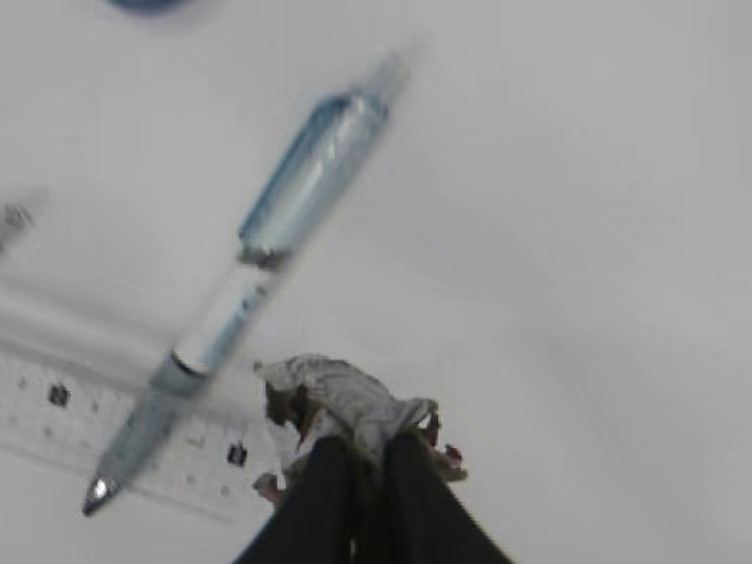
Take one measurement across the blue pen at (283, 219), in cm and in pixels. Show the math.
True size ≈ 15.5 cm
Edge pixels: (86, 515), (392, 57)
Apparent size = √((392 − 86)² + (515 − 57)²) = 551 px
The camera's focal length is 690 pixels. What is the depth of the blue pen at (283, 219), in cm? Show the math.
Distance = focal length × true size / apparent size = 690 × 15.5 / 551 = 19.4 cm
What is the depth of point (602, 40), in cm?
17.5
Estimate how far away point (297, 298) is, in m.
0.195
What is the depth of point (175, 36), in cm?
17.6
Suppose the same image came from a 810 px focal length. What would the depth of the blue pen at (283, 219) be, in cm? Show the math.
Distance = focal length × true size / apparent size = 810 × 15.5 / 551 = 22.8 cm
